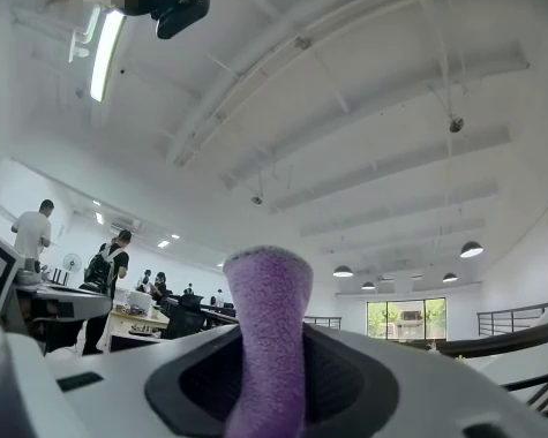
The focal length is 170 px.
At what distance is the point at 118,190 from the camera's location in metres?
2.358

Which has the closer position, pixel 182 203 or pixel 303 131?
pixel 303 131

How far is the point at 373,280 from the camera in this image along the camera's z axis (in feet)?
17.865

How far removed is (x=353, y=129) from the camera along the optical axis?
2.426 meters

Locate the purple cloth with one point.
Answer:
[269,353]

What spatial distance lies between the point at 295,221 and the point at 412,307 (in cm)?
508.6

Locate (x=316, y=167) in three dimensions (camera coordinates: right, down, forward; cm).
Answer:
(81.5, -99.2, 325.7)

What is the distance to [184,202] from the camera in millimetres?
3231

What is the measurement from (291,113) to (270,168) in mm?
1174

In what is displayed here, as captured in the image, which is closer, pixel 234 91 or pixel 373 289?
pixel 234 91

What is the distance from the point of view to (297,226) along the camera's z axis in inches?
207.77

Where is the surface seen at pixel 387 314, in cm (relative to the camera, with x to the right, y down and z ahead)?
(406.0, 326.9, 497.1)

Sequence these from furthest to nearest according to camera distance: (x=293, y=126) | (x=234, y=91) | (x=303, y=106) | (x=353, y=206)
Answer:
(x=353, y=206) → (x=293, y=126) → (x=303, y=106) → (x=234, y=91)

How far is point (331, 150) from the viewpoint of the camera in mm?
2846

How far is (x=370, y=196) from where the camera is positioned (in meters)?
3.589

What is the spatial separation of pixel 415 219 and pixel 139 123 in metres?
6.145

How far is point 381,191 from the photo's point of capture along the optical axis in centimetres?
341.3

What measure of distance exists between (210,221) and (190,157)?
1388 mm
